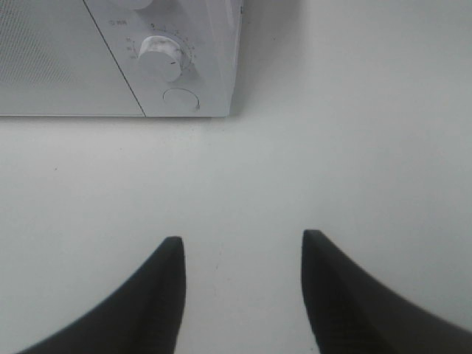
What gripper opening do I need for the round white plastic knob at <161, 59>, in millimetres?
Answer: Best guess: 34 millimetres.
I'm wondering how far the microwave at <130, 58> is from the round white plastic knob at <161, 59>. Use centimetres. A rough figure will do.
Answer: Close to 4 centimetres.
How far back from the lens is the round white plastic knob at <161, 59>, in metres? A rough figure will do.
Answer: 0.30 metres or so.
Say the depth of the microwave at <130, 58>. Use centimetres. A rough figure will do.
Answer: I'd estimate 32 centimetres.
